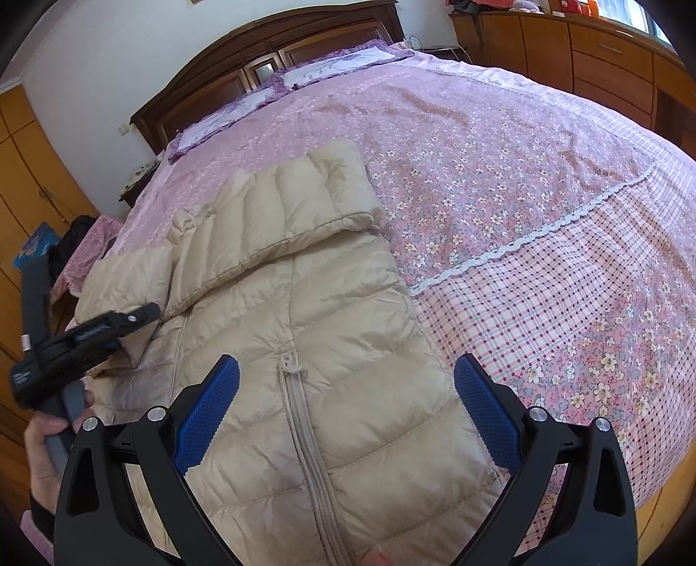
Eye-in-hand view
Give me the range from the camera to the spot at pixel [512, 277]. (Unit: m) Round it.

0.16 metres

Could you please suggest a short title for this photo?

Gripper over a bedroom bed

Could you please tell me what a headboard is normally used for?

A headboard is normally used to finish the head end of a bed and give people something to lean against.

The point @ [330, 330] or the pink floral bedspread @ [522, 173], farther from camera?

The pink floral bedspread

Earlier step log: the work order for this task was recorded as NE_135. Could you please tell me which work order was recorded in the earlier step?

The recorded work order was NE_135.

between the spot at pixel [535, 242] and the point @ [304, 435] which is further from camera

The spot at pixel [535, 242]

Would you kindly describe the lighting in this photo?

The room is lit by soft, fairly even light, with a bright window at the upper right.

